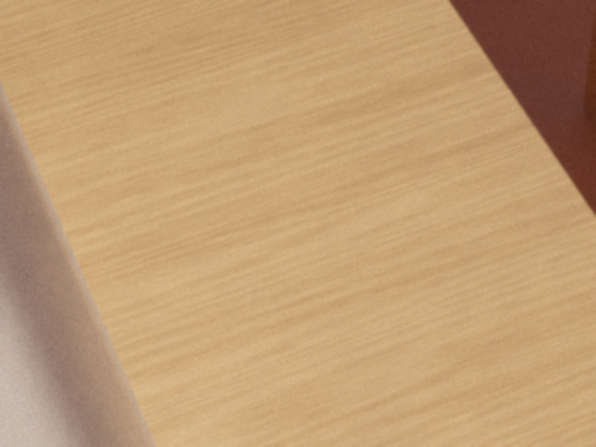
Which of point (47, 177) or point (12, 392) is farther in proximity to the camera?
point (47, 177)

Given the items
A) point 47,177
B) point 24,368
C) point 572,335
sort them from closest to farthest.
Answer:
point 24,368
point 572,335
point 47,177

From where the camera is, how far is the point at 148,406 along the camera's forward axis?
1099 mm

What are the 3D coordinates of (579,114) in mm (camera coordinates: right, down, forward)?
(286, -111, 2198)

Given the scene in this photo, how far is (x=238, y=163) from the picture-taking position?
1201 mm

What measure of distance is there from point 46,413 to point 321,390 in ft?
1.468

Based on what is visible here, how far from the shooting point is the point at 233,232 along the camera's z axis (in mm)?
1170

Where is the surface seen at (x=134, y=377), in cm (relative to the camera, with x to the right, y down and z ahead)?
(-8.4, 7.9, 111.0)

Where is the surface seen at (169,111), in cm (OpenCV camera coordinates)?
(-7.3, -6.4, 122.7)

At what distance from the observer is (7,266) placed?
0.612 meters

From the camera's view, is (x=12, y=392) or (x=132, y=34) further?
(x=132, y=34)

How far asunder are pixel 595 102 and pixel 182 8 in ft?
3.159

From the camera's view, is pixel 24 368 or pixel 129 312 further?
pixel 129 312

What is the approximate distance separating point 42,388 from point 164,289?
1.606ft

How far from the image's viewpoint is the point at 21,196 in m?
0.610

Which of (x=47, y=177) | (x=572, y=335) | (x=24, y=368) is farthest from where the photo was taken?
(x=47, y=177)

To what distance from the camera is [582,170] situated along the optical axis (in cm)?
215.0

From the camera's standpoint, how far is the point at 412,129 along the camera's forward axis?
1.215 metres

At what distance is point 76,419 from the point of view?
681mm

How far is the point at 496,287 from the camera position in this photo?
1.143m

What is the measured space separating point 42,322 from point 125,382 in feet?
0.305

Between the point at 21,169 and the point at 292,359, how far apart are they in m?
0.521

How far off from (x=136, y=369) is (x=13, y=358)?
478mm
